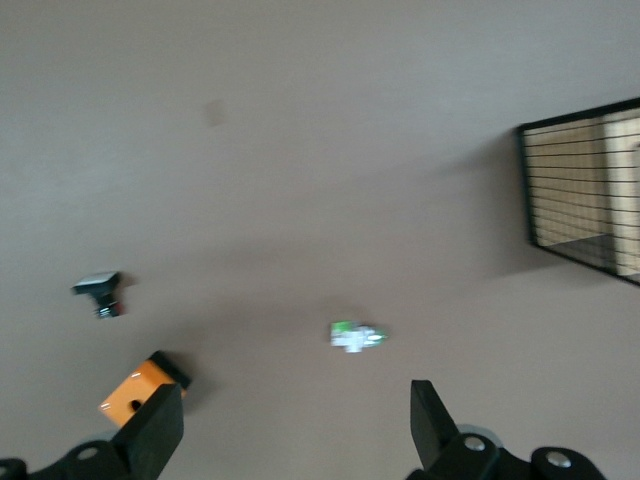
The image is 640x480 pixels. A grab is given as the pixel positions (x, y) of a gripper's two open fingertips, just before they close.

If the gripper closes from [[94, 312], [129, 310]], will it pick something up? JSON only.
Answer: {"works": true}

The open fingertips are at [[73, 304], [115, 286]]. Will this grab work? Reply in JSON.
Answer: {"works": false, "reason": "finger_hits_object"}

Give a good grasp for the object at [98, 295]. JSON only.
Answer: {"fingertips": [[78, 279], [124, 292]]}

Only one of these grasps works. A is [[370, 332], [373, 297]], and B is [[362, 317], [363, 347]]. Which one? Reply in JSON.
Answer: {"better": "B", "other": "finger_hits_object"}

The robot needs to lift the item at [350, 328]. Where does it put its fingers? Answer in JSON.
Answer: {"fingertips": [[326, 336], [389, 327]]}

